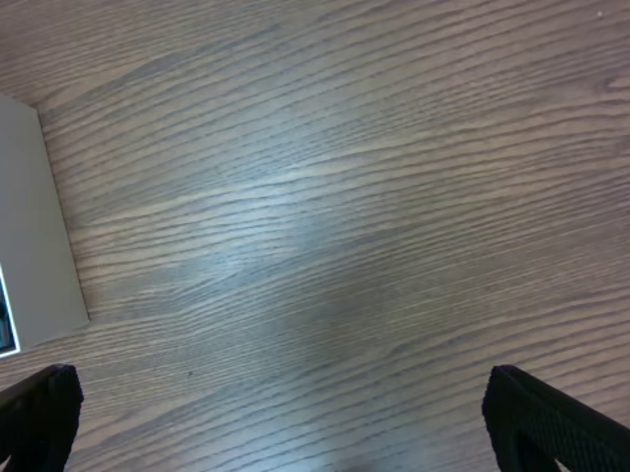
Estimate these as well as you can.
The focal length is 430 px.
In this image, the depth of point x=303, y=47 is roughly 35 centimetres.
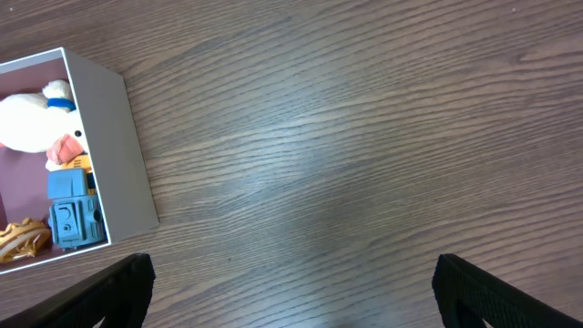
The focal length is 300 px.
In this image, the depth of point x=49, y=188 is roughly 30 centimetres.
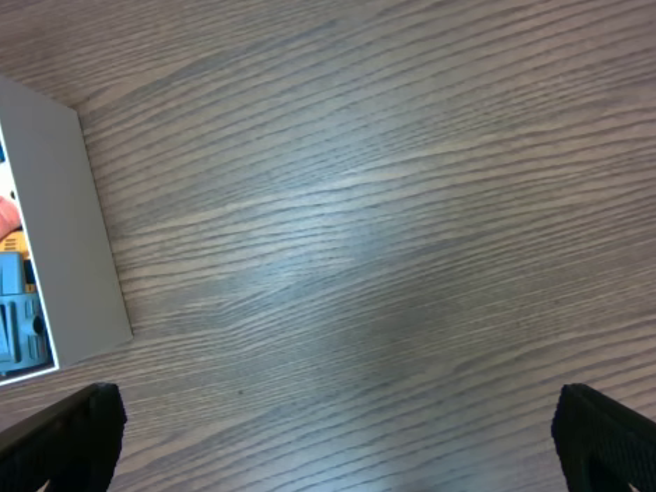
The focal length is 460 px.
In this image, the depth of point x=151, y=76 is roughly 36 centimetres.
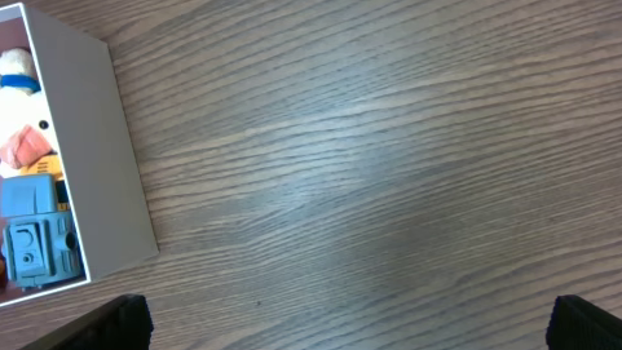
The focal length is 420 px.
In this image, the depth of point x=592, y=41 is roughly 32 centimetres.
